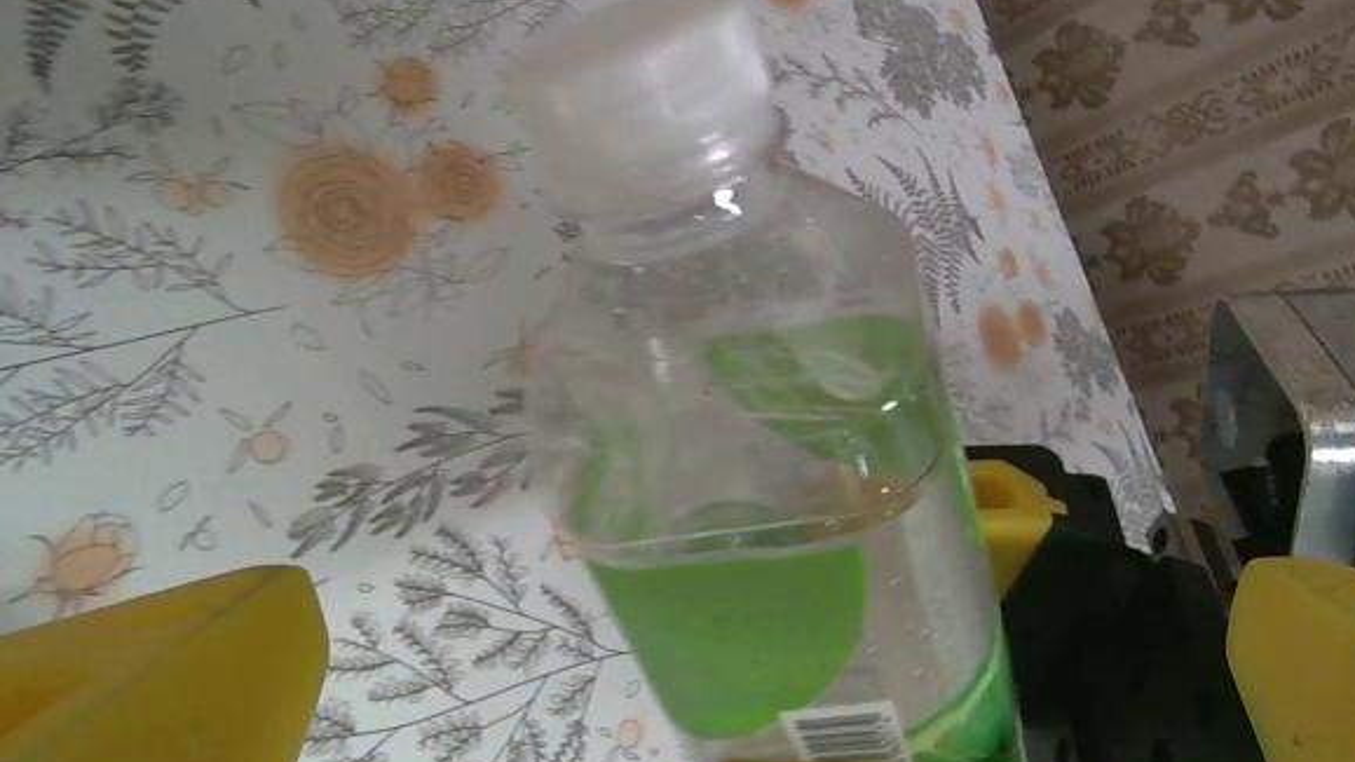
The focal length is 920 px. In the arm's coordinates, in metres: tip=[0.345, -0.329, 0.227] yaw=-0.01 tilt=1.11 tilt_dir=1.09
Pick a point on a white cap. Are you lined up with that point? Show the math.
White cap: at (638, 85)
Going straight down, the gripper lands at: (227, 684)
Offset right in the image ≈ -0.025 m (measured in the arm's xy plane; from this camera angle, the point appears right of the landing spot)
Offset up in the image ≈ 0.051 m
Image right, in the arm's axes = (cos(yaw), sin(yaw)) = (cos(-0.01), sin(-0.01)) = (1.000, -0.010)
Image up, in the arm's axes = (-sin(yaw), cos(yaw)) = (0.010, 1.000)
Move = offset right × image right + offset up × image up = -0.025 × (1.000, -0.010) + 0.051 × (0.010, 1.000) = (-0.024, 0.051) m
New position = tip + move = (0.345, -0.329) + (-0.024, 0.051) = (0.321, -0.278) m
Length of the move = √((-0.024)² + 0.051²) = 0.056 m
Lined up (within 0.02 m)? 0.056 ≥ 0.02, so no
